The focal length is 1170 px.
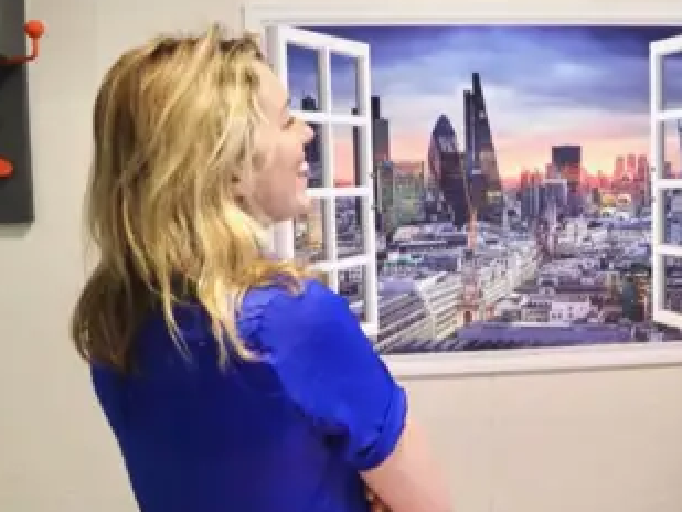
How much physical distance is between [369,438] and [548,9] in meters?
1.05

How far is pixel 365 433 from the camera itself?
1.27 metres

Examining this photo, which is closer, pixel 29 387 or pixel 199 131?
pixel 199 131

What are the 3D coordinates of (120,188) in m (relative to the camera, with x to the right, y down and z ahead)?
(-0.23, -0.07, 1.29)

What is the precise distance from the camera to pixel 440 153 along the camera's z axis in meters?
2.06

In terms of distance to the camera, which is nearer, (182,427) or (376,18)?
(182,427)

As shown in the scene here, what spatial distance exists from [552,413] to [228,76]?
107 centimetres

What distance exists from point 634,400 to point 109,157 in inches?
46.9

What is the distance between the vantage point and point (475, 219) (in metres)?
2.07

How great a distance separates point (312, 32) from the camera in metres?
2.04

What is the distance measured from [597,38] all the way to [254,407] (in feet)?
3.67

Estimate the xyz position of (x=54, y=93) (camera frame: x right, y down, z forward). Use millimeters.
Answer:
(-475, -270, 2039)

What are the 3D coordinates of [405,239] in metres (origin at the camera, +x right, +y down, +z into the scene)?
(0.11, -0.03, 2.07)

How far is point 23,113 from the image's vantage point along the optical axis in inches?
79.3

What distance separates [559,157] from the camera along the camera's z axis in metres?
2.07

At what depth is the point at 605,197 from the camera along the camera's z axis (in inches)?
82.0

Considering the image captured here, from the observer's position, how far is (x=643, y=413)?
6.95 ft

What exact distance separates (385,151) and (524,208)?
0.88 feet

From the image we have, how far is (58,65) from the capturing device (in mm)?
2038

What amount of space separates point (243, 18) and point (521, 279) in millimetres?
660

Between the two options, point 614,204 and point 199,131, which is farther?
point 614,204
